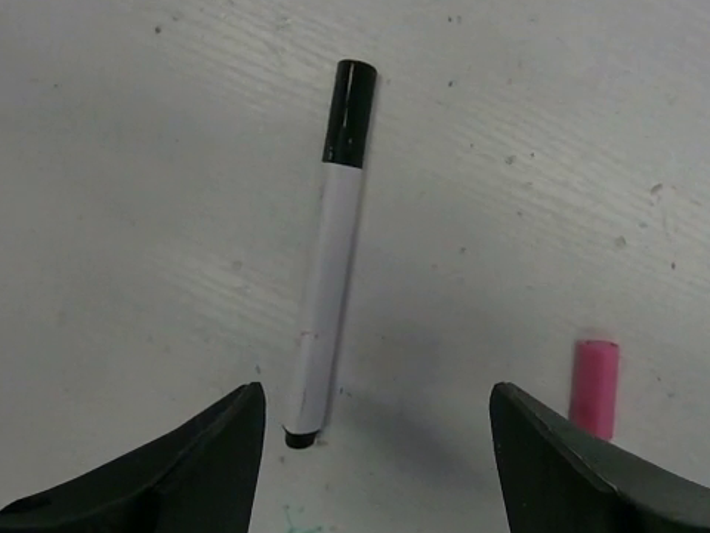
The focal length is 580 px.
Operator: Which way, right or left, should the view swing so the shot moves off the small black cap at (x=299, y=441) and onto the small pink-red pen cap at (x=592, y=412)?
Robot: right
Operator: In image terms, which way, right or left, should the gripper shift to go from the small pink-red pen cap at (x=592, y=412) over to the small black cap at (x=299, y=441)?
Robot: left
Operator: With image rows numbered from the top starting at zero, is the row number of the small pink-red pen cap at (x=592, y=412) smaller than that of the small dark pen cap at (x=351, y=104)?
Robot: no
